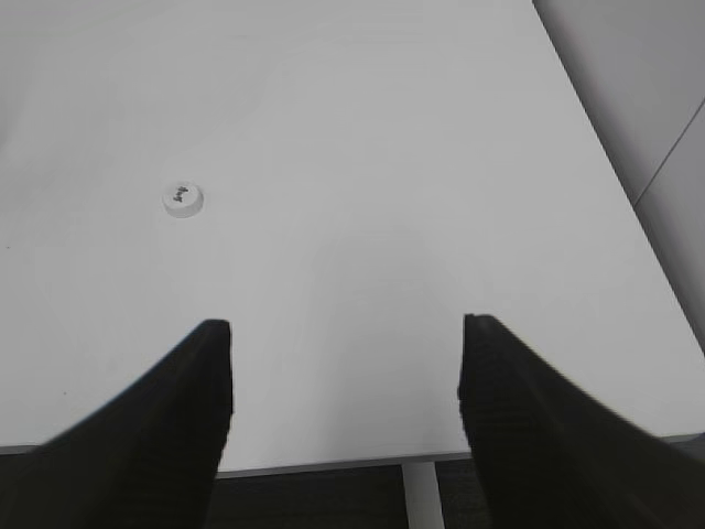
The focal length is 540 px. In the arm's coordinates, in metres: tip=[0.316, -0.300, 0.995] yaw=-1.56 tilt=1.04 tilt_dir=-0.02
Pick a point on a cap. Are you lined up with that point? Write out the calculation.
Cap: at (184, 198)
Where the gripper would land if lowered straight down: (324, 525)
Offset right in the image ≈ -0.118 m
Offset up in the image ≈ 0.239 m
Image right, in the arm's axes = (cos(yaw), sin(yaw)) = (cos(-1.56), sin(-1.56)) = (0.011, -1.000)
Image up, in the arm's axes = (-sin(yaw), cos(yaw)) = (1.000, 0.011)
Move = offset right × image right + offset up × image up = -0.118 × (0.011, -1.000) + 0.239 × (1.000, 0.011) = (0.238, 0.121) m
Target = tip + move = (0.316, -0.300) + (0.238, 0.121) = (0.554, -0.179) m
Distance to move = √(0.238² + 0.121²) = 0.267 m
Lined up (within 0.02 m)? 0.267 ≥ 0.02, so no
